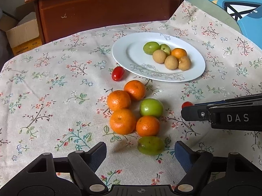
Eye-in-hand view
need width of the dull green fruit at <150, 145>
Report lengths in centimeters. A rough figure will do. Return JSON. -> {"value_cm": 2}
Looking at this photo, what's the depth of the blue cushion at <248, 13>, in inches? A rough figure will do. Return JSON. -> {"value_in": 10}
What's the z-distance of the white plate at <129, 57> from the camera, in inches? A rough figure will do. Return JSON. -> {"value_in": 12}
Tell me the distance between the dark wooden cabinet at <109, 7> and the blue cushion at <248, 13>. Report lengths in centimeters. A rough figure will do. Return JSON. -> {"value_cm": 37}
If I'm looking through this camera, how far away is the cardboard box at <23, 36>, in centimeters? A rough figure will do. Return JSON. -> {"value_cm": 35}
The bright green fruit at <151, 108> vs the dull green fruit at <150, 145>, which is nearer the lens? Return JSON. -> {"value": "dull green fruit"}
